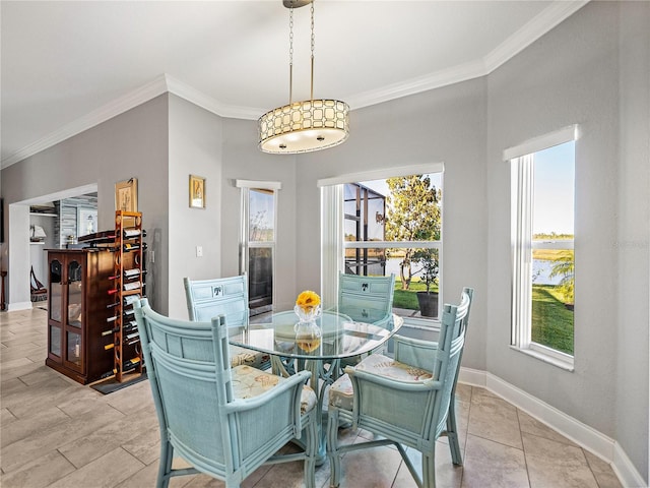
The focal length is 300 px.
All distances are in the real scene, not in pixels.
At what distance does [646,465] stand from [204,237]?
3.65 m

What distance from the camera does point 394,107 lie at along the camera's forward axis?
3.18 meters

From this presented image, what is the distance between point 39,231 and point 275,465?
798 cm

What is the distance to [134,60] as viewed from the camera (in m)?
2.67

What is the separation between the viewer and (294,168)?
12.5ft

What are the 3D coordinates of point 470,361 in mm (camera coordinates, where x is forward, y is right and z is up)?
(2807, 1348, -1085)

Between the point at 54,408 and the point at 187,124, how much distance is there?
2.74 m

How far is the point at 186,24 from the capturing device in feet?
7.29

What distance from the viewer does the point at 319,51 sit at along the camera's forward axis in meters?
2.55

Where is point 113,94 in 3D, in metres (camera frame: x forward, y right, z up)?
(3.24, -2.26, 1.60)

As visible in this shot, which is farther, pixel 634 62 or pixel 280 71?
pixel 280 71

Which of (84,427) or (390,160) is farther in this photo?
(390,160)

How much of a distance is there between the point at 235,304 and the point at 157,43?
2.21 meters

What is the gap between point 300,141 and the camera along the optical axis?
6.65 feet

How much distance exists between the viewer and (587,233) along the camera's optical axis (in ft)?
6.32

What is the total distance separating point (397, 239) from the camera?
3.29 meters

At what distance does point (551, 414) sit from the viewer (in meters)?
2.14

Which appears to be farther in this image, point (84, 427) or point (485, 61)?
point (485, 61)

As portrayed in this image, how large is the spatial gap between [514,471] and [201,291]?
2333 mm

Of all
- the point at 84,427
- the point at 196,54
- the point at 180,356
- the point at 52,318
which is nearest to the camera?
the point at 180,356

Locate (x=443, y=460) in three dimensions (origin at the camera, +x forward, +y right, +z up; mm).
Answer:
(1797, 701, -1278)

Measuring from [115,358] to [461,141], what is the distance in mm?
3786

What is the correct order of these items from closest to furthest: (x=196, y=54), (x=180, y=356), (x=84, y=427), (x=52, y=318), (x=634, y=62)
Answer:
1. (x=180, y=356)
2. (x=634, y=62)
3. (x=84, y=427)
4. (x=196, y=54)
5. (x=52, y=318)
